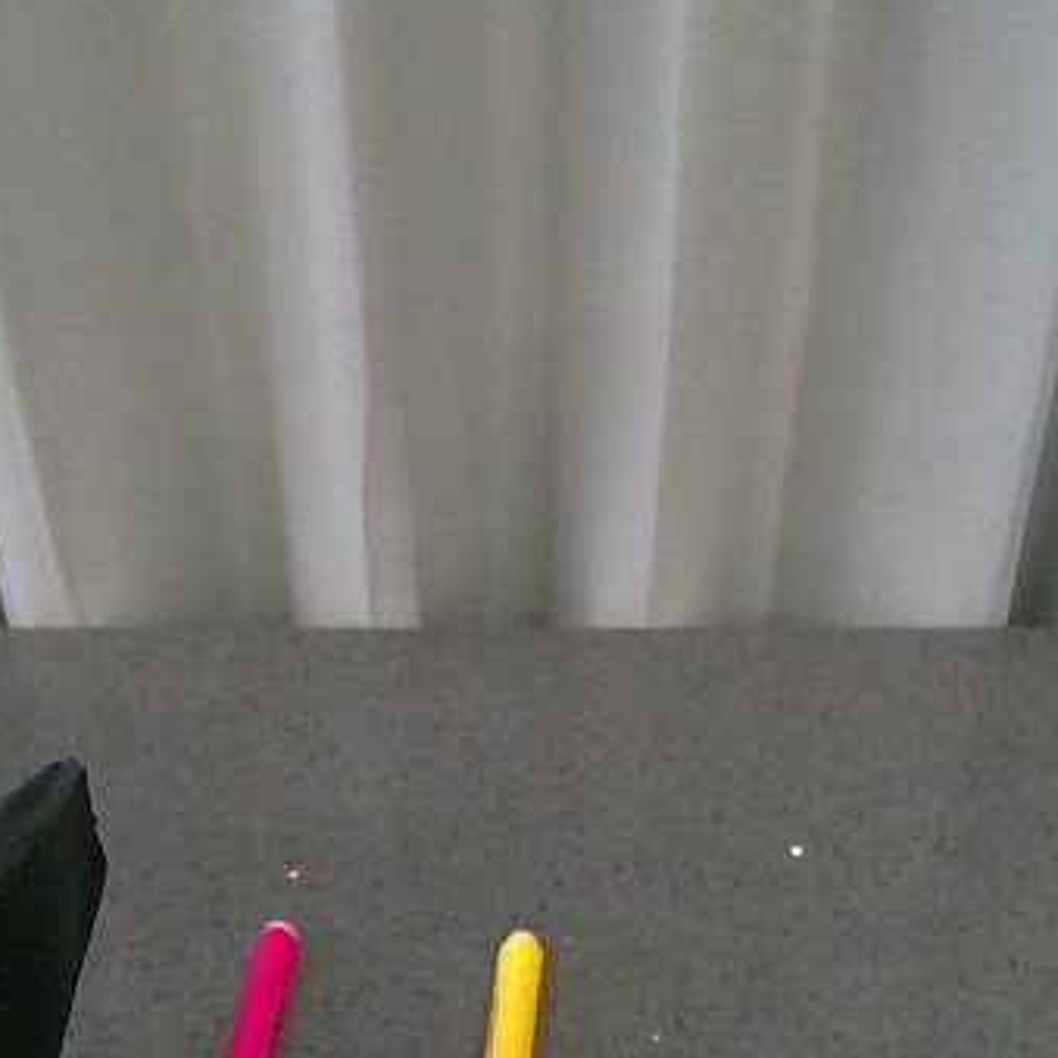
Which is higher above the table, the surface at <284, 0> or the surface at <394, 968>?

the surface at <284, 0>

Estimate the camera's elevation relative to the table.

14.0 inches

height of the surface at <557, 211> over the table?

8.3 inches

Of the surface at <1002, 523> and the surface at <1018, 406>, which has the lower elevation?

the surface at <1002, 523>

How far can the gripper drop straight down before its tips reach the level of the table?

11.3 inches

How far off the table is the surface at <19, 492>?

3.2 inches

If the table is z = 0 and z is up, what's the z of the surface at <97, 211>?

8.4 inches

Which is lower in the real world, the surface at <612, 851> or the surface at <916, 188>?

the surface at <612, 851>

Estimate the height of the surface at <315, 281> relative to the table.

7.4 inches

